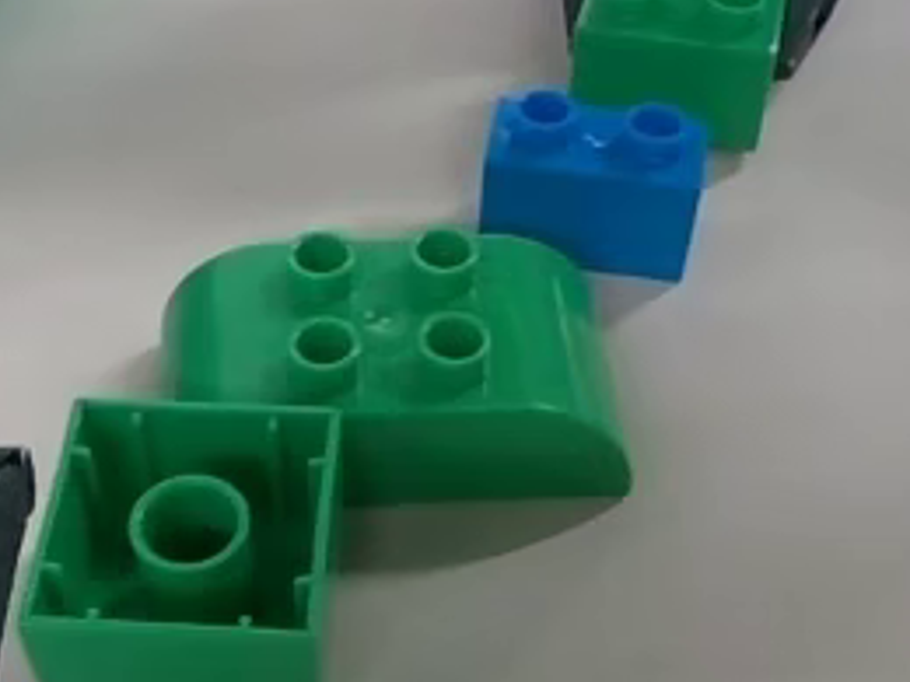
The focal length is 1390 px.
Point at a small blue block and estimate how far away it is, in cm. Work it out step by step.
Position in the image: (589, 183)
Endpoints: (484, 166), (698, 198)
Size in pixels = √((698 - 484)² + (198 - 166)²) = 216 px
Physical size ≈ 3.1 cm
Distance = focal length × physical size / size in pixels = 1390 × 3.1 / 216 = 19.9 cm
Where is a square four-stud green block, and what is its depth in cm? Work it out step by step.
Position in the image: (684, 12)
Endpoints: (581, 16), (774, 48)
Size in pixels = √((774 - 581)² + (48 - 16)²) = 196 px
Physical size ≈ 3.1 cm
Distance = focal length × physical size / size in pixels = 1390 × 3.1 / 196 = 22.0 cm
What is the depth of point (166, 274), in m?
0.215
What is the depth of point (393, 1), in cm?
26.1
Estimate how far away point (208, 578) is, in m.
0.149
